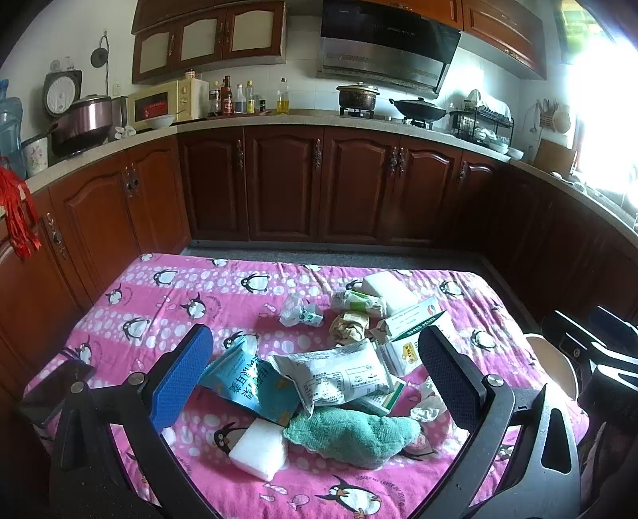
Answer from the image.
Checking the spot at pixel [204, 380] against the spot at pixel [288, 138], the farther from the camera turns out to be the spot at pixel [288, 138].
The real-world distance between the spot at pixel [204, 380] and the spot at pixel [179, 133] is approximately 1301 mm.
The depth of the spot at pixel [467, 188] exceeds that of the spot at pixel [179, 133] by 210 mm.
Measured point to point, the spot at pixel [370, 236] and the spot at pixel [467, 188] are 706 mm apart.
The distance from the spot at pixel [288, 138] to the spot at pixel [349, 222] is 580 mm.
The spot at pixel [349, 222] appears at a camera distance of 1392 mm.
